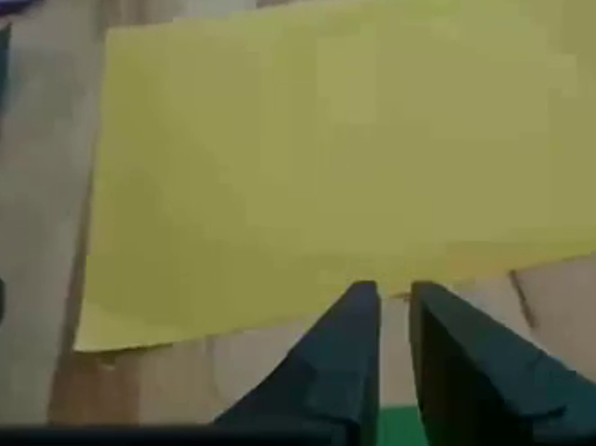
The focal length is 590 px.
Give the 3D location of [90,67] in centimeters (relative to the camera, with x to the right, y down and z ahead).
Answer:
(-12.2, -9.3, 35.7)

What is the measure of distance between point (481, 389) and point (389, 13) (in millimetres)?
337

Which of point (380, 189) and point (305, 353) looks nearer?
point (305, 353)

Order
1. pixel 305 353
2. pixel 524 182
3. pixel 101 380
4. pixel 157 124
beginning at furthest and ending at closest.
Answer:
pixel 157 124 → pixel 524 182 → pixel 101 380 → pixel 305 353

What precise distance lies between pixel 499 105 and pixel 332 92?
0.090 metres

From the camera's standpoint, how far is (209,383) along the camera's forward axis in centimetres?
21.8

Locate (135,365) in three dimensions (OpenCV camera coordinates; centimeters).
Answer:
(-6.0, 5.4, 22.7)

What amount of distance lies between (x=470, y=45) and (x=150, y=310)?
23.2 centimetres

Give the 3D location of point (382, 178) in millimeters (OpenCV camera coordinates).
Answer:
(41, -21, 274)

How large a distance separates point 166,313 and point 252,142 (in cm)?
10.2

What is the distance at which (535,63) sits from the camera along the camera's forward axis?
31.8 cm

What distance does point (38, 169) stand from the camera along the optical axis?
0.303 meters

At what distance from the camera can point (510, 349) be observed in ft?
0.247

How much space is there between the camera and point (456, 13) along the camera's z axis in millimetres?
358

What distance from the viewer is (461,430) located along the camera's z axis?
76 millimetres

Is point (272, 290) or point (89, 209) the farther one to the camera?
point (89, 209)

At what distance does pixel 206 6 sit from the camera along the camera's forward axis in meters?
0.390

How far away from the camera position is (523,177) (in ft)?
0.869

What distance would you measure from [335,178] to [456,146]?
6.3cm

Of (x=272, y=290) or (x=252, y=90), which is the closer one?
(x=272, y=290)

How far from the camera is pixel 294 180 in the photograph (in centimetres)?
28.0

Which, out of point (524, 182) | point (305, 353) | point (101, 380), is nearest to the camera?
point (305, 353)

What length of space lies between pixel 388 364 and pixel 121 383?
99 mm
